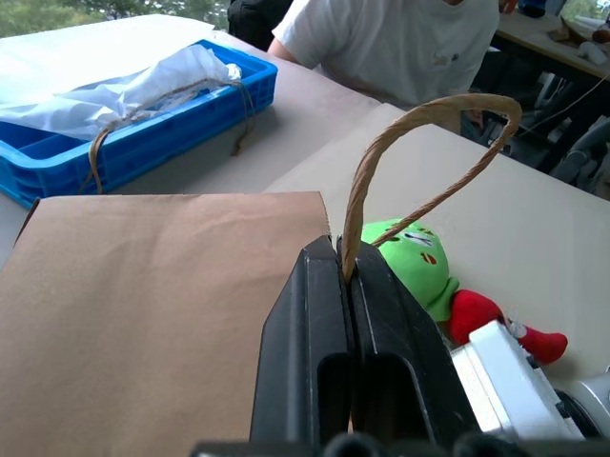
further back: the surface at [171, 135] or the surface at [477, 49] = the surface at [477, 49]
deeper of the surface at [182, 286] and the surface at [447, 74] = the surface at [447, 74]
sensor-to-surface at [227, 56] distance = 54.2 centimeters
